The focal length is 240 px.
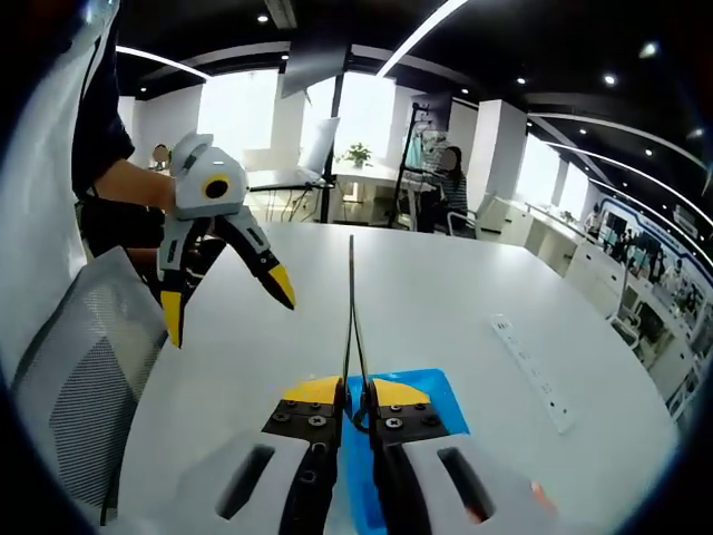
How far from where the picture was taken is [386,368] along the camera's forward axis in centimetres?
30.0

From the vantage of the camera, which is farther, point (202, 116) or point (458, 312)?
point (202, 116)

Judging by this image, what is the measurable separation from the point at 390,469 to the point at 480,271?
2.159 ft

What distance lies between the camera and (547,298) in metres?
0.526

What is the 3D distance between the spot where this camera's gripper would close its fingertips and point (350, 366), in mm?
183

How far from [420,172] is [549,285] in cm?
151.9

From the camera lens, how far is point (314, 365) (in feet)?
0.948

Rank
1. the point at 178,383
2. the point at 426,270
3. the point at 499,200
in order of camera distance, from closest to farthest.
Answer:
the point at 178,383, the point at 426,270, the point at 499,200

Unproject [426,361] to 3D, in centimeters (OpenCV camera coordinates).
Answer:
(10.0, 13.0, 31.7)

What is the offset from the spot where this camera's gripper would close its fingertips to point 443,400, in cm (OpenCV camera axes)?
(9.1, 7.9, 9.4)

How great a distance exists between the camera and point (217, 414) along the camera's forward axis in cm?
19.6

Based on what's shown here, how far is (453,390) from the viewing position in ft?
0.895

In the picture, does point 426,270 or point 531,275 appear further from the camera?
point 531,275

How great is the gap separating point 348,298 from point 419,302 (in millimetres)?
138

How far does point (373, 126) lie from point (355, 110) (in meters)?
0.424

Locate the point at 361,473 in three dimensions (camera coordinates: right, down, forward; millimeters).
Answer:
(4, 194, 167)

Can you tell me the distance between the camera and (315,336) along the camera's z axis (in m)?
0.335

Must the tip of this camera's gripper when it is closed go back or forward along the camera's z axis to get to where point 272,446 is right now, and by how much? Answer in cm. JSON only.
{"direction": "back", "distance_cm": 7.6}

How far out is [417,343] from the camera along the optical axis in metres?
0.347

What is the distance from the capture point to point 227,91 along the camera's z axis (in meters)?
2.810

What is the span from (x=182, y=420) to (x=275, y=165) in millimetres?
4376

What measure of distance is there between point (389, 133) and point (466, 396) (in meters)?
4.269

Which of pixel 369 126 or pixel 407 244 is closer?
pixel 407 244

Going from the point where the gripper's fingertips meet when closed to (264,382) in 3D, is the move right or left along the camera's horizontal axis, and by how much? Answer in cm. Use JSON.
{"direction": "left", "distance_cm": 11.8}

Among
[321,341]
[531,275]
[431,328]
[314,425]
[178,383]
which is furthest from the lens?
[531,275]

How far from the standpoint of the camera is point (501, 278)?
594 mm

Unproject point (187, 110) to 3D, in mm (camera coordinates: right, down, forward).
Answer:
(-2993, -2854, 2557)
